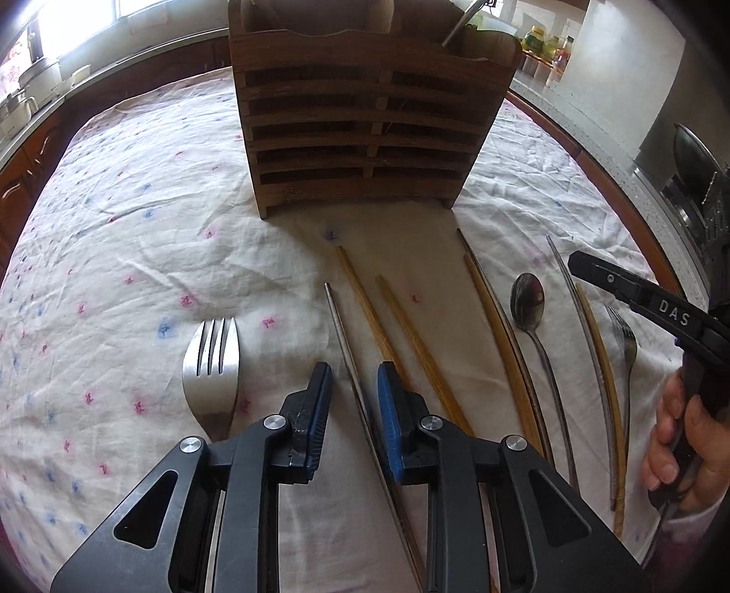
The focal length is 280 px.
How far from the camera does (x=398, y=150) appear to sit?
148 millimetres

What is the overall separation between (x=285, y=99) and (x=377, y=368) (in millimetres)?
137

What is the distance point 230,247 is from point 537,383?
0.20m

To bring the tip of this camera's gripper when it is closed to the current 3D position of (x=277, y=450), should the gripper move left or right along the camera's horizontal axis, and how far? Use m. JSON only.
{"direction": "left", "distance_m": 0.020}

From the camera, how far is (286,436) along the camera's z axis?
0.237 feet

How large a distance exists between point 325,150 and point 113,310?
0.515 feet

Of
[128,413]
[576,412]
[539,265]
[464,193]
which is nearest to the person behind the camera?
[128,413]

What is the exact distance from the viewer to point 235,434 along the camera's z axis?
0.349 feet

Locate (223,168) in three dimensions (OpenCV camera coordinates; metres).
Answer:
(-0.102, -0.105, 0.192)

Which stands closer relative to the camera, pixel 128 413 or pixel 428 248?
pixel 128 413

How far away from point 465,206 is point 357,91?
128mm

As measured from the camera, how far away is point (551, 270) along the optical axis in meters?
0.18

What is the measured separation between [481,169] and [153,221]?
28.6 cm

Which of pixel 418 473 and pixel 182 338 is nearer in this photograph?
pixel 418 473

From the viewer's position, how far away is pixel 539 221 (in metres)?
0.21

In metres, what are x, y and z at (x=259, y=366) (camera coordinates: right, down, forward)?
(-0.043, 0.031, 0.124)

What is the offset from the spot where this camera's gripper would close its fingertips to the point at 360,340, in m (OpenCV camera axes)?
(0.005, -0.015, 0.006)

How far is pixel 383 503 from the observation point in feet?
0.33

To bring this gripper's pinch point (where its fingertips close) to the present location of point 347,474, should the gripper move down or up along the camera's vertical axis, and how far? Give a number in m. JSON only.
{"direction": "down", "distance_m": 0.041}

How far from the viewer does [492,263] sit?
17.3cm

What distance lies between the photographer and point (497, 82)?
0.10m

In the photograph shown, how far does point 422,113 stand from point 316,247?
98mm

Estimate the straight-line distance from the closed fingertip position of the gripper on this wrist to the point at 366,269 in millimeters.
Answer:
58

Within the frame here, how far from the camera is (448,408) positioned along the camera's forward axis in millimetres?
123

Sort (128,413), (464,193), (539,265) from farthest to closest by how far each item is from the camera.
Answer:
(464,193) > (539,265) > (128,413)

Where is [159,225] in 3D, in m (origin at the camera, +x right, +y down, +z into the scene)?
(-0.133, -0.051, 0.158)

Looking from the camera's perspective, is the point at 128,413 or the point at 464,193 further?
the point at 464,193
